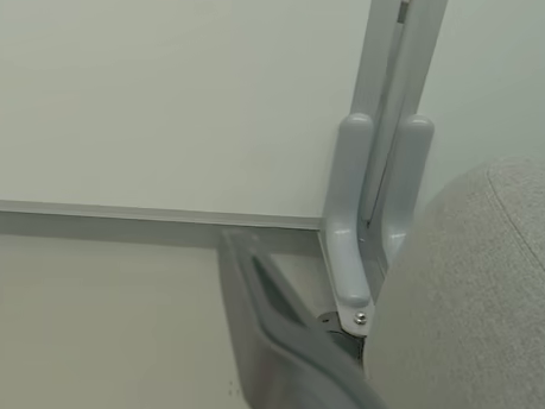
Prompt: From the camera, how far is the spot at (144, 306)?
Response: 771 mm.

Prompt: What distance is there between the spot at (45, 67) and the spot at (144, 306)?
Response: 342 mm.

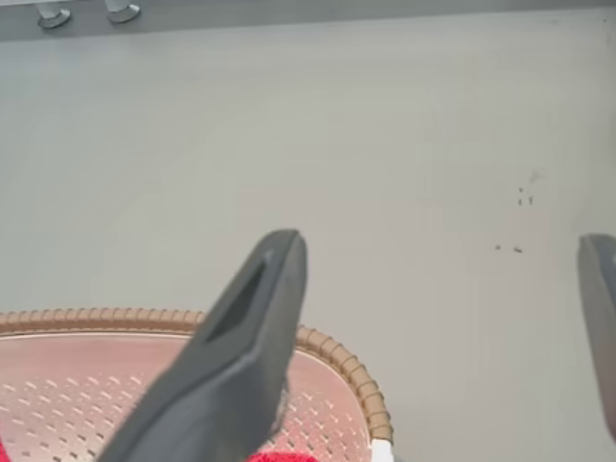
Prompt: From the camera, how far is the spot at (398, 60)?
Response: 677 mm.

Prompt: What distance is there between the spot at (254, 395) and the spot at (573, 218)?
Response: 478 mm.

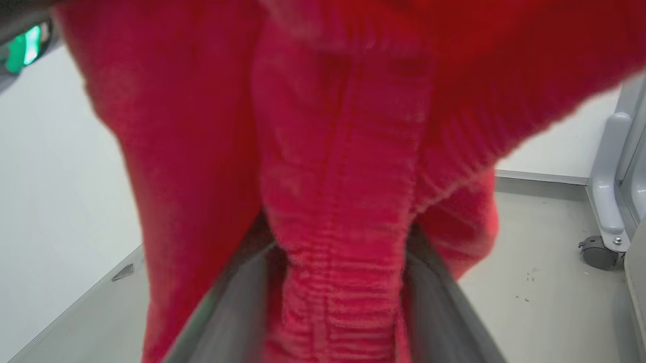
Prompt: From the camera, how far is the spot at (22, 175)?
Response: 537 mm.

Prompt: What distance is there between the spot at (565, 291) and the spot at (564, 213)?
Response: 221 mm.

